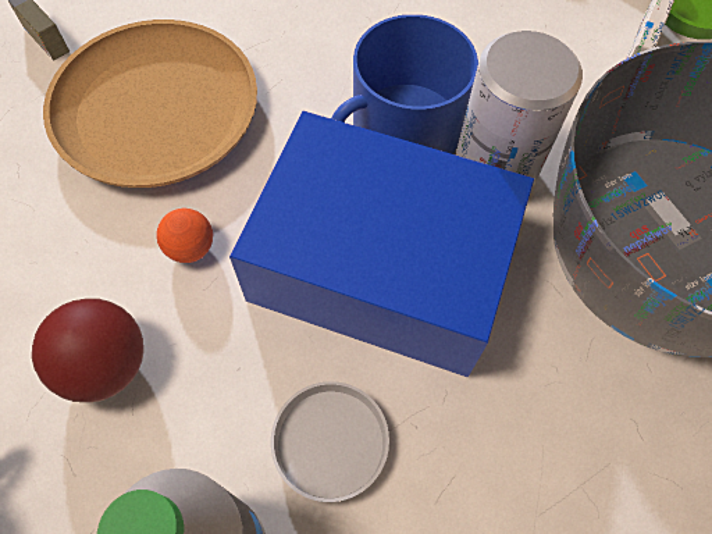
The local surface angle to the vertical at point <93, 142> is 90 deg.
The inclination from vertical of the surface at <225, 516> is 28 deg.
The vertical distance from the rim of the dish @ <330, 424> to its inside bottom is 1.2 cm.
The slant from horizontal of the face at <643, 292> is 86 deg.
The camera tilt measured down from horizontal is 64 deg.
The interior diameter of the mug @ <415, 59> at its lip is 8.5 cm.
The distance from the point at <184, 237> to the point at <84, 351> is 10.5 cm.
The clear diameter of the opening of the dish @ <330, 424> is 7.1 cm.
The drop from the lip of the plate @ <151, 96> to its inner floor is 1.7 cm.
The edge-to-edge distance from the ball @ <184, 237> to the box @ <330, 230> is 3.7 cm.
